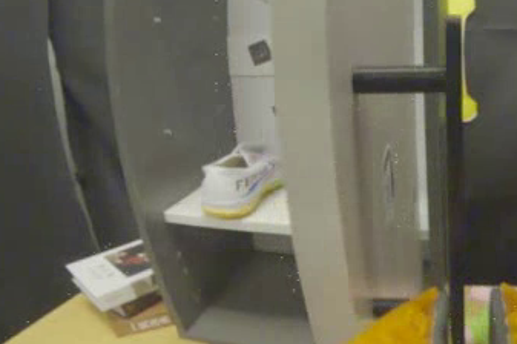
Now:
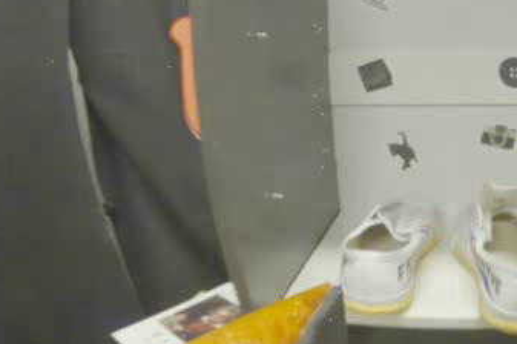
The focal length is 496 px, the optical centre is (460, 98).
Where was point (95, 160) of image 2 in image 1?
[71, 132]
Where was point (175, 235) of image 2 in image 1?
[131, 194]
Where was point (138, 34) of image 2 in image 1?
[105, 27]
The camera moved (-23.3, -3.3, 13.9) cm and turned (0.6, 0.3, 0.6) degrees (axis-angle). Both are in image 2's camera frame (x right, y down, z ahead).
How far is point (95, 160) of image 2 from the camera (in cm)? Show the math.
Match in image 1: (71, 132)
Lens distortion: too large to triangulate
Estimated depth ≈ 85.3 cm
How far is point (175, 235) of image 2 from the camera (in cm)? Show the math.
Match in image 1: (131, 194)
Lens distortion: too large to triangulate
Estimated depth ≈ 86.9 cm
